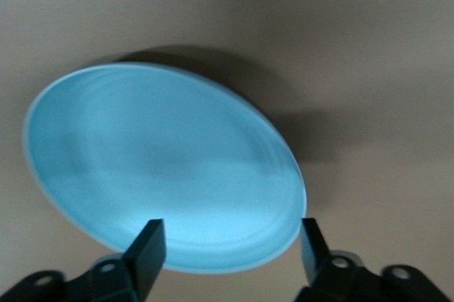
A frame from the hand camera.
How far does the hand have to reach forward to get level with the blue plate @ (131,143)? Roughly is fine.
About 0.07 meters, forward only.
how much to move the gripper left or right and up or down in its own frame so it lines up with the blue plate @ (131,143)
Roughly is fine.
The gripper should go 0.08 meters to the left and 0.03 meters up.
